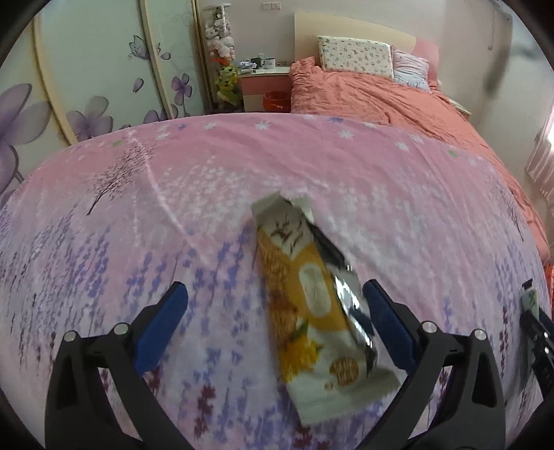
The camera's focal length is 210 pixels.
Report the depth difference of the pink flowered tablecloth seen at (173, 194) with respect to the point at (268, 363). (in cm) About 8.3 centimeters
What's the depth of the pink nightstand seen at (266, 83) in this frame? (in cm) About 147.3 centimeters
I need the actual distance from the point at (353, 206) to the pink nightstand seen at (266, 83), not the on-screen one. (in cm) About 174.5 centimeters
Which one is more distant from the lens: the yellow-and-white snack wrapper seen at (311, 297) or the point at (203, 130)? The point at (203, 130)
Estimate the real-world distance between the point at (203, 130) and the point at (295, 212). (in cm) About 19.8 centimeters
please estimate depth for the point at (295, 212)
(in cm) About 15.4 centimeters
